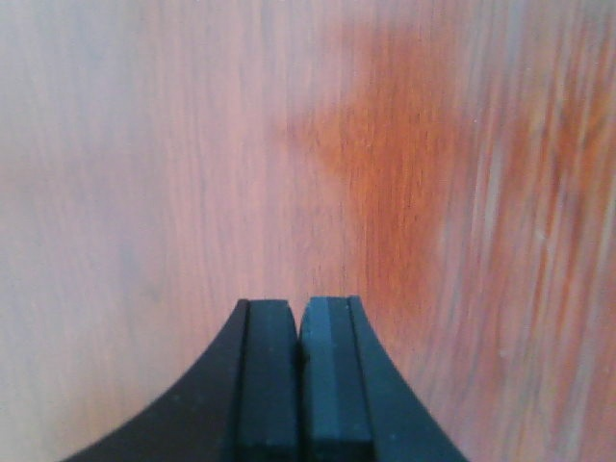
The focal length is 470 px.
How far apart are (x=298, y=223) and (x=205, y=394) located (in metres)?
0.176

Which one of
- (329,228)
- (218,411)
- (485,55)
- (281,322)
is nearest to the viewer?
(218,411)

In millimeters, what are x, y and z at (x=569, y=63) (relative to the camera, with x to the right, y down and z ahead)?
(118, -64, 209)

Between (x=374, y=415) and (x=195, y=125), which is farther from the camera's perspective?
(x=195, y=125)

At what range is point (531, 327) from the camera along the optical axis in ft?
0.807

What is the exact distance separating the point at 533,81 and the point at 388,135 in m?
0.066

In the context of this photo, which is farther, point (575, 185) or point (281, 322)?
point (575, 185)

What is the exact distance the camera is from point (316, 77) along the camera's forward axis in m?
0.223

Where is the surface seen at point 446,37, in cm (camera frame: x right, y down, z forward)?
(6.5, -7.6, 21.1)

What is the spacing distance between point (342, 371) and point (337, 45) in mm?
169

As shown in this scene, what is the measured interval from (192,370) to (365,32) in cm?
17.7

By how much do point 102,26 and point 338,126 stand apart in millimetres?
121

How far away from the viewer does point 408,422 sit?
0.070 metres

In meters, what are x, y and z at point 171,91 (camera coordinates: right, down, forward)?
(-0.061, -0.058, 0.233)

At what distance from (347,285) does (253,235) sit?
5.7 cm

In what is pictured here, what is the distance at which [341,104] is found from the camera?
226 mm

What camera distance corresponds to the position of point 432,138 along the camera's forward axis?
226mm

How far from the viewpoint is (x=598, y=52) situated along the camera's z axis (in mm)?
206

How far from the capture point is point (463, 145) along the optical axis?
22.5 centimetres

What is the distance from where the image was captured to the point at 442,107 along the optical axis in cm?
22.1

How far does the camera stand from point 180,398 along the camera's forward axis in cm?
7.3

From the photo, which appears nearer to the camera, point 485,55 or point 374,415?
point 374,415

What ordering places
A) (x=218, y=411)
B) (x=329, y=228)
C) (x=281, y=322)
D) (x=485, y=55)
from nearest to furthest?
(x=218, y=411), (x=281, y=322), (x=485, y=55), (x=329, y=228)
